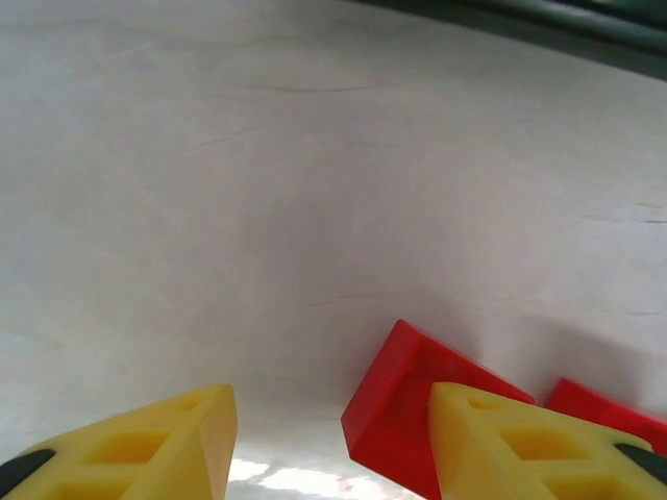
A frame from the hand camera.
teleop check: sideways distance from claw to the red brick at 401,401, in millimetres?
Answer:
15 mm to the right
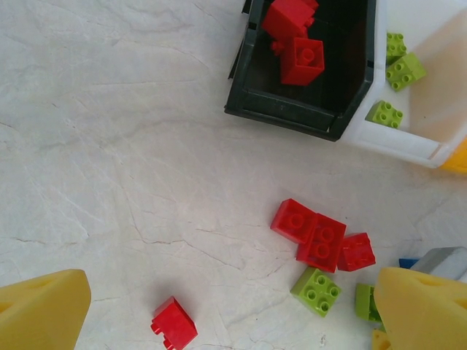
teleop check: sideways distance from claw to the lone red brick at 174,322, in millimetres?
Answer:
43 mm to the left
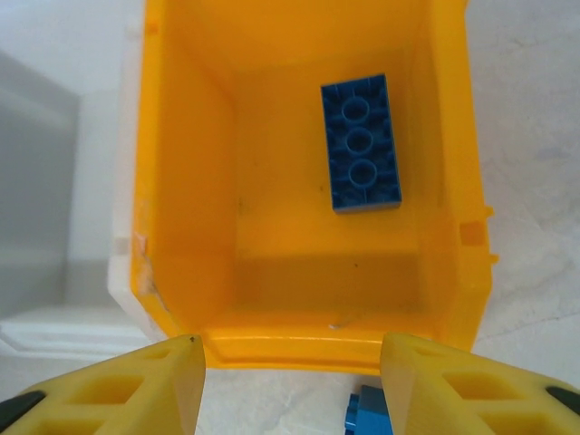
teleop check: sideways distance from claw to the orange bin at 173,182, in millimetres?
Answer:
47 mm to the left
